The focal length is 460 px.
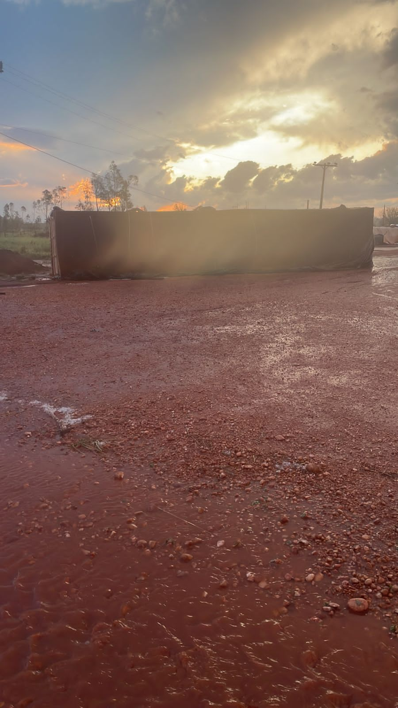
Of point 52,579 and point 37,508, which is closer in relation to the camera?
point 52,579

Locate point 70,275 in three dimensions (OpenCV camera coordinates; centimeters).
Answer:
(-494, -301, 1753)

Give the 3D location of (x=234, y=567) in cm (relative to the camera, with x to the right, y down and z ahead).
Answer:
(19, 112, 240)

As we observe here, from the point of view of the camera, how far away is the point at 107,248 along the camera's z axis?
1789cm

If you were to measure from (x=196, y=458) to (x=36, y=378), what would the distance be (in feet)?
8.72

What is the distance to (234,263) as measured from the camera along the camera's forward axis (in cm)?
1906

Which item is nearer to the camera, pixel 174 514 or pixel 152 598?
pixel 152 598

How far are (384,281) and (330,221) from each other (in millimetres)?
6526

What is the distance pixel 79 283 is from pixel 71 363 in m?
11.4

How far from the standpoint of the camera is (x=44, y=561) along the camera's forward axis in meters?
2.46

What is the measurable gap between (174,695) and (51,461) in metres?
2.08

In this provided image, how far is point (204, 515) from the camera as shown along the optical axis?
2840mm

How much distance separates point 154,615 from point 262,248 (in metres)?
18.1

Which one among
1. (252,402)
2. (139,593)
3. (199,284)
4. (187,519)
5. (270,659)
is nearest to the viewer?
(270,659)

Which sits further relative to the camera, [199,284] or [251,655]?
[199,284]

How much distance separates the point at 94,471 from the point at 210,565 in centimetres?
126

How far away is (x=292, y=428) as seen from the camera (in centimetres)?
393

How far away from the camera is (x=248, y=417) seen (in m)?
4.14

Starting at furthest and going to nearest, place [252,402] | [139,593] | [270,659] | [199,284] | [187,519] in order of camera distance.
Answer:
[199,284] → [252,402] → [187,519] → [139,593] → [270,659]

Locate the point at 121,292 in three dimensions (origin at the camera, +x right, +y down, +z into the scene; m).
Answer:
(-2.30, -1.83, 13.59)

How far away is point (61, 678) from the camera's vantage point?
1.84 meters

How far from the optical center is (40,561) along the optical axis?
246cm

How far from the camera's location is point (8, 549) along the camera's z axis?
255 cm
